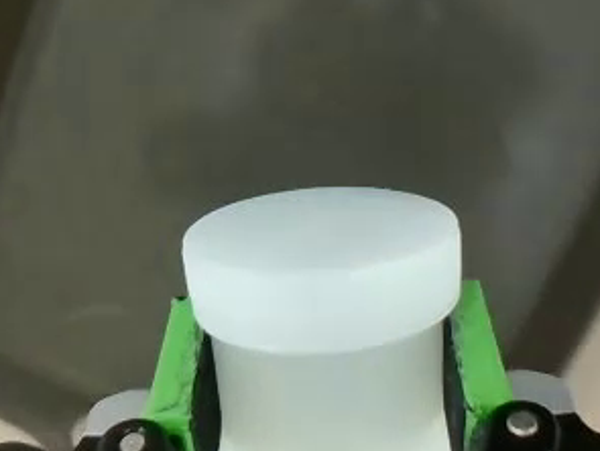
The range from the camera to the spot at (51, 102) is 30 centimetres.
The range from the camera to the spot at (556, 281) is 31 centimetres.
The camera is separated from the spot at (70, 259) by 32 centimetres.
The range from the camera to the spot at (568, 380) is 32 centimetres.
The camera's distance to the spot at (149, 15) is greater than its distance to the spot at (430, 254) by 16 centimetres.
